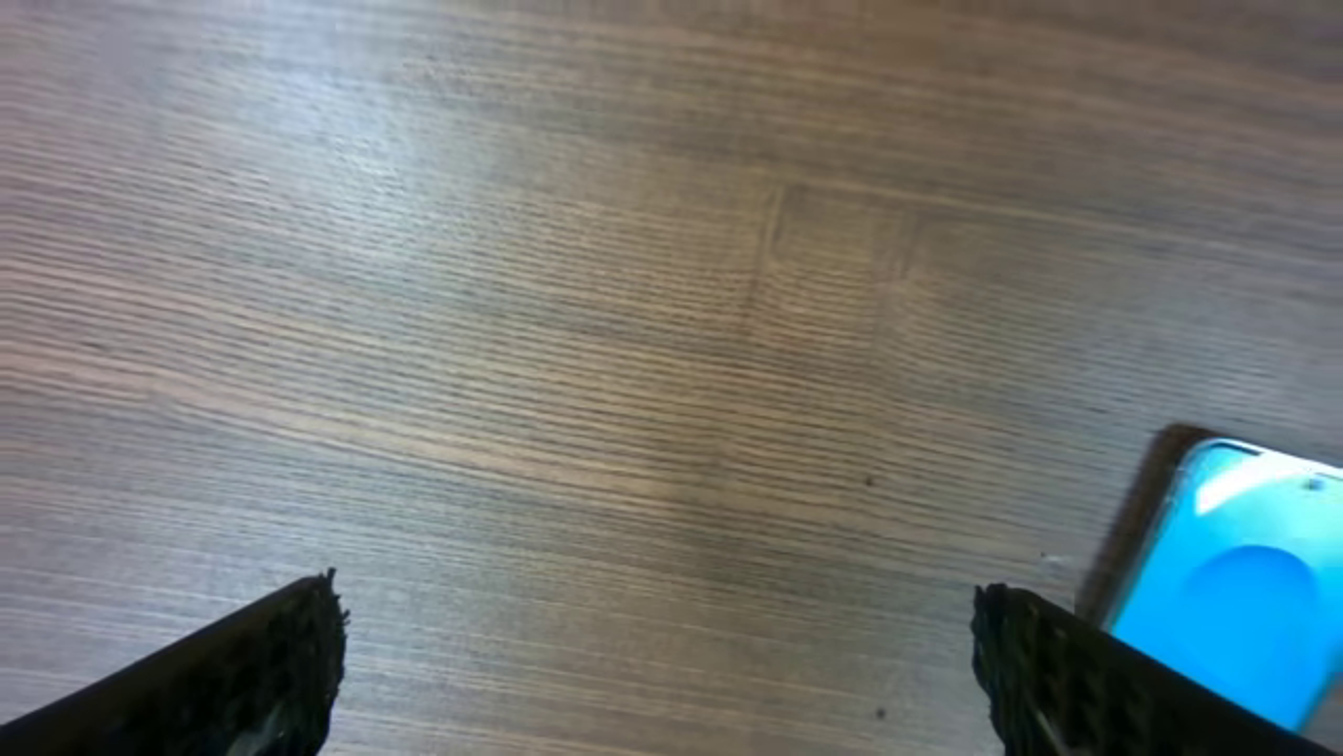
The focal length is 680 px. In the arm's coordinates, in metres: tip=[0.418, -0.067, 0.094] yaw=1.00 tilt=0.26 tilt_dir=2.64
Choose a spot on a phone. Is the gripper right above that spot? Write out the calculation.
Phone: at (1228, 599)
Going straight down, the gripper lands at: (675, 427)
Gap right in the image: about 0.164 m
Gap up in the image: about -0.048 m
Image right, in the arm's axes = (cos(yaw), sin(yaw)) = (cos(1.00), sin(1.00)) = (0.540, 0.841)
Image up, in the arm's axes = (-sin(yaw), cos(yaw)) = (-0.841, 0.540)
Move = gap right * image right + gap up * image up = 0.164 * (0.540, 0.841) + (-0.048) * (-0.841, 0.540) = (0.129, 0.112) m
New position = tip + move = (0.418, -0.067) + (0.129, 0.112) = (0.547, 0.045) m
Length of the move = sqrt(0.129^2 + 0.112^2) = 0.171 m
Lined up (within 0.02 m)? 0.171 >= 0.02, so no
